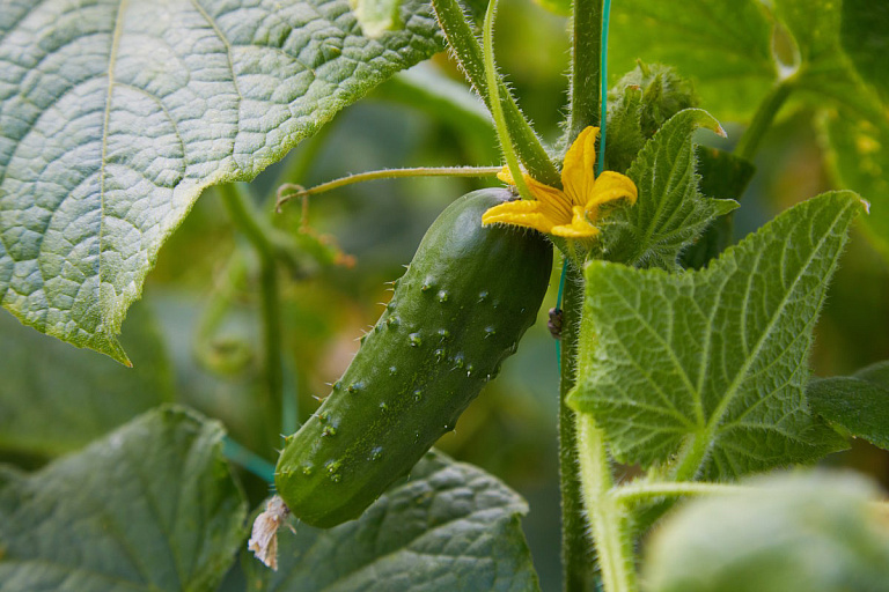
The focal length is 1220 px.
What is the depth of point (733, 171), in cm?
38.4
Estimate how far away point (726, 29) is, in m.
0.452
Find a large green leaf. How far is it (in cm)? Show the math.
Position in the image: (714, 349)
Opposite edges: (610, 442), (860, 208)
Apparent size = √((860 − 610)² + (442 − 208)²) = 342 px
Actual size ≈ 8.3 cm
Distance from the camera = focal length × actual size ÷ apparent size = 1220 × 8.3 ÷ 342 = 29.6 cm
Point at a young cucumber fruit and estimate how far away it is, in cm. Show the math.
Position in the image: (419, 362)
Opposite edges: (301, 519), (509, 193)
Apparent size = √((509 − 301)² + (519 − 193)²) = 387 px
Actual size ≈ 10.3 cm
Distance from the camera = focal length × actual size ÷ apparent size = 1220 × 10.3 ÷ 387 = 32.5 cm
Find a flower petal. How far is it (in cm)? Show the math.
Position in the image: (580, 167)
Opposite edges: (573, 205), (588, 127)
Apparent size = √((588 − 573)² + (205 − 127)²) = 79 px
Actual size ≈ 2.1 cm
Distance from the camera = focal length × actual size ÷ apparent size = 1220 × 2.1 ÷ 79 = 32.4 cm
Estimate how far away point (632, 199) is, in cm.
31.2
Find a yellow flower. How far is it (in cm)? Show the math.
Position in the image: (566, 201)
Opposite edges: (482, 223), (618, 172)
Apparent size = √((618 − 482)² + (223 − 172)²) = 145 px
Actual size ≈ 3.8 cm
Distance from the camera = focal length × actual size ÷ apparent size = 1220 × 3.8 ÷ 145 = 32.0 cm
